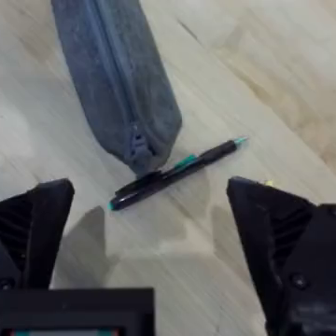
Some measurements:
how far away is the point at (262, 180) from the camera in this shot
Options: 32.7 centimeters | 15.6 centimeters | 7.4 centimeters | 3.5 centimeters
32.7 centimeters
Now determine: the point at (138, 52) or the slim dark green-black pen near (175, 175), which is farther from the camera?
Options: the slim dark green-black pen near (175, 175) | the point at (138, 52)
the slim dark green-black pen near (175, 175)
Tell me the distance between the camera and the point at (321, 96).
Options: 18.1 centimeters | 35.1 centimeters
35.1 centimeters
Report the depth value at the point at (189, 68).
Options: 34.1 centimeters | 22.2 centimeters | 14.5 centimeters | 9.4 centimeters
34.1 centimeters
So is the point at (189, 215) further from the camera than 54 centimeters, would you say?
Options: No | Yes
No
Give the depth of the point at (105, 246) relative to the camera.
Options: 12.5 centimeters | 19.4 centimeters | 8.0 centimeters | 30.0 centimeters
30.0 centimeters
